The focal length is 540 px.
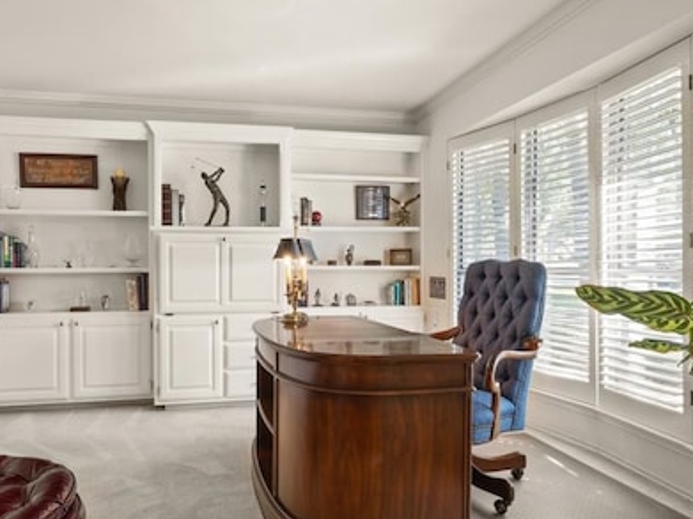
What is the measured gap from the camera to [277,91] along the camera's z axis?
4437 millimetres

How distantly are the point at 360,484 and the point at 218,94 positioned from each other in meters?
3.49

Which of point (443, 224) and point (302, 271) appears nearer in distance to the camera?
point (302, 271)

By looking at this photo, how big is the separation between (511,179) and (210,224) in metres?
2.41

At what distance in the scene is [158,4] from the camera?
117 inches

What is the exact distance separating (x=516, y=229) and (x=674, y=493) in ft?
6.18

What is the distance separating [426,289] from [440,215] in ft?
2.28

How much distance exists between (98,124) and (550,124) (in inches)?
133

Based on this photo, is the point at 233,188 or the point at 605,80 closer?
the point at 605,80

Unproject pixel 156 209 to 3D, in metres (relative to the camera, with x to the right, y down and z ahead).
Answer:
(-1.55, -0.40, 4.20)

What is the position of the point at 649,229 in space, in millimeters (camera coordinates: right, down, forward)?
(1594, -154, 3107)

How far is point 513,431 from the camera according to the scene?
9.15 ft

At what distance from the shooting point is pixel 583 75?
336 centimetres

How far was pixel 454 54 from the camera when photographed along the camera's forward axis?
393 centimetres

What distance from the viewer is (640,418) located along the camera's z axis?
10.3 ft

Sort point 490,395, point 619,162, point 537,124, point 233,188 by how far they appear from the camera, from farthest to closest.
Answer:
point 233,188 > point 537,124 > point 619,162 > point 490,395

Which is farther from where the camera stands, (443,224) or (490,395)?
(443,224)

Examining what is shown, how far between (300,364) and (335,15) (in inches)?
86.3

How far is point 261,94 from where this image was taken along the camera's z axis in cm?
450

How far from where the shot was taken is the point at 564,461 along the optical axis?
10.8 ft

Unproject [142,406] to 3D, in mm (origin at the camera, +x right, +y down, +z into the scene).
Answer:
(-1676, 1208, 4178)

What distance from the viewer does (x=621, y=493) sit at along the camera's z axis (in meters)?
2.88

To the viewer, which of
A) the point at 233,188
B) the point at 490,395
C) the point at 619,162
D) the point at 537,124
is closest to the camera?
the point at 490,395
